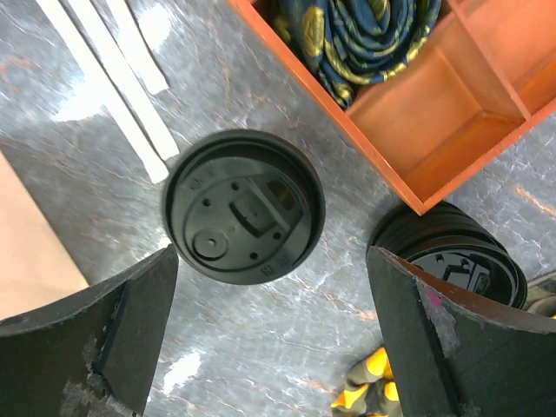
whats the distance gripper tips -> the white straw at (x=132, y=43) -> It's 0.189 metres.
